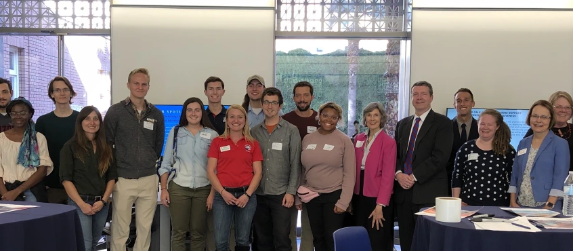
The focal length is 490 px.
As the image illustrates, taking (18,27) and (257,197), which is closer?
(257,197)

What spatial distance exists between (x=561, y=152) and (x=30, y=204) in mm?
3213

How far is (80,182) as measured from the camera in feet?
11.0

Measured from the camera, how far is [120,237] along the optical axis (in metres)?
3.64

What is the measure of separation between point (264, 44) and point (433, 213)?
3279mm

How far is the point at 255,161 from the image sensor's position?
3.52 m

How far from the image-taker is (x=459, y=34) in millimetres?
5478

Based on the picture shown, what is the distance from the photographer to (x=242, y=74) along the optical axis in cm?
545

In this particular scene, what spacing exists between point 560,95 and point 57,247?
360 cm

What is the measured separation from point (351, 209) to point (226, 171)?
0.98 metres

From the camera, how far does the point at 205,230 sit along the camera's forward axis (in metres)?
3.75

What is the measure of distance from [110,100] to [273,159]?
8.55 feet

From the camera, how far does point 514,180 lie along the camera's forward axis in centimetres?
322

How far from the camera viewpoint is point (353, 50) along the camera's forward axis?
5.79 m

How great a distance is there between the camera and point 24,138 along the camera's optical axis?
132 inches

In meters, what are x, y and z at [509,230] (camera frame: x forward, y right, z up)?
(2.23, 1.00, -0.47)

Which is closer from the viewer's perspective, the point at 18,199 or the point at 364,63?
the point at 18,199

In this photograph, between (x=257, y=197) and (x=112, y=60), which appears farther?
(x=112, y=60)

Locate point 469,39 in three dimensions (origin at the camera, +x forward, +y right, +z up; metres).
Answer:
(5.49, 2.01, 0.95)

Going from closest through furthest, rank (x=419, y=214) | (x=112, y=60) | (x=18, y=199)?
1. (x=419, y=214)
2. (x=18, y=199)
3. (x=112, y=60)

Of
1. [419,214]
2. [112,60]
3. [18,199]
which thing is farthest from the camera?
[112,60]

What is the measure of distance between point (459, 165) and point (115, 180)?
7.94ft

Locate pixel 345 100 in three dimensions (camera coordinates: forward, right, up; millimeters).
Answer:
(5820, 696, 297)
